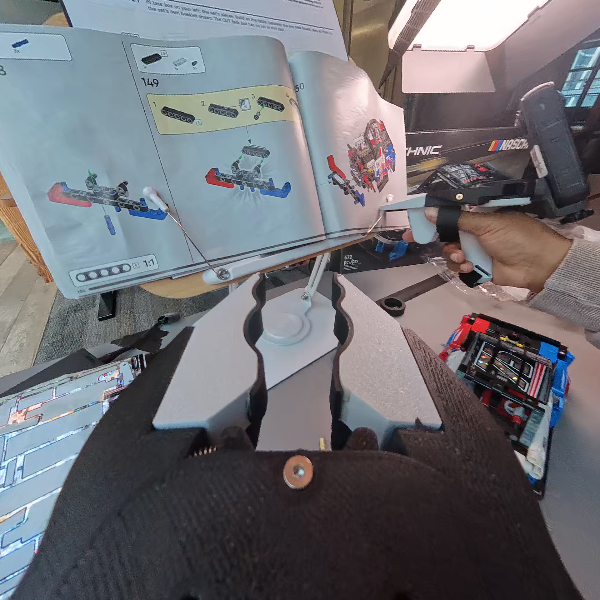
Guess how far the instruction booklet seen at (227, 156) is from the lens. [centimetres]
24.3
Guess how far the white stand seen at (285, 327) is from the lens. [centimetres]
40.6
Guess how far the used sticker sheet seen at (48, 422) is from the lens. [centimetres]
27.0
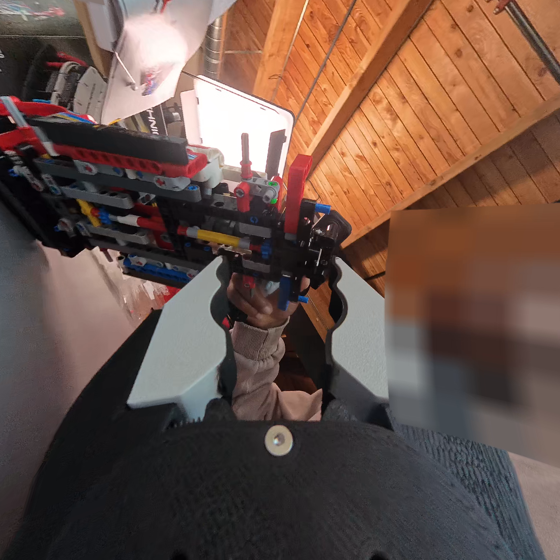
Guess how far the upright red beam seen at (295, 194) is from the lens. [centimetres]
12.6
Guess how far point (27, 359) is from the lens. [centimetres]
11.8
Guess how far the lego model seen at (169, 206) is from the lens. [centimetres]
14.6
